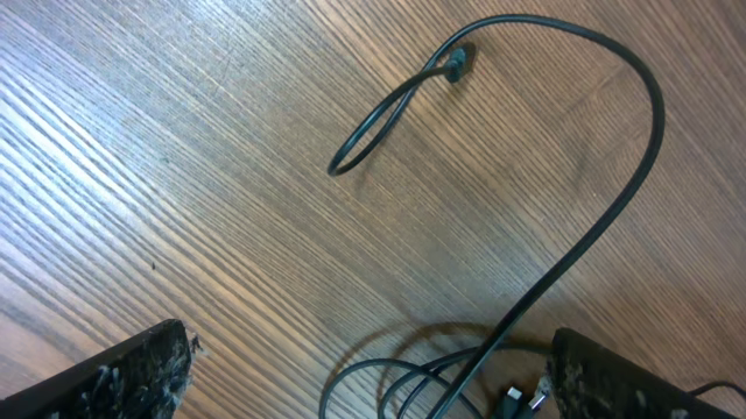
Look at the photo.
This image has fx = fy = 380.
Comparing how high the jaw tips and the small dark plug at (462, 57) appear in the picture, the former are lower.
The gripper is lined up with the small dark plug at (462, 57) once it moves 5 cm to the right and 6 cm up.
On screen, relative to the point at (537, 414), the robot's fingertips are higher.
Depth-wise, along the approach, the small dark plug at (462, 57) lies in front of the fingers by 14 cm.
